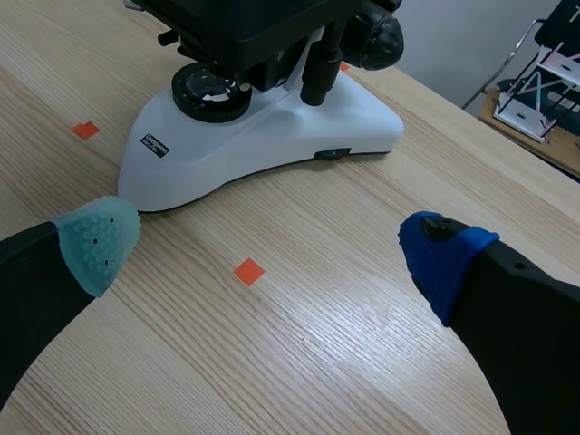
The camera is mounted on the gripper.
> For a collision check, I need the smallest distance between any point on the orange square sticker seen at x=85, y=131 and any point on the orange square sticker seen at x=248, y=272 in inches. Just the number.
7.7
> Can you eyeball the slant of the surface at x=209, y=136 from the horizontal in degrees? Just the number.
28
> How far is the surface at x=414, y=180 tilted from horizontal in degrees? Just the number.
0
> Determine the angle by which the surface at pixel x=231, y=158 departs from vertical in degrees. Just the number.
7
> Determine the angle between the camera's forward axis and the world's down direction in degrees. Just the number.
33
